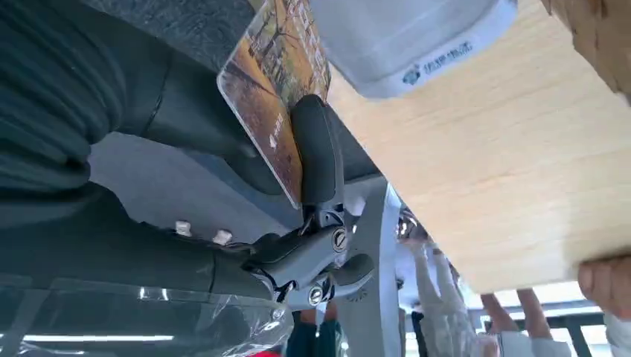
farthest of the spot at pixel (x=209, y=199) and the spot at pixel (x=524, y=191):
spot at pixel (x=209, y=199)
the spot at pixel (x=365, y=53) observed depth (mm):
166
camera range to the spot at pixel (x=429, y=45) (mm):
160
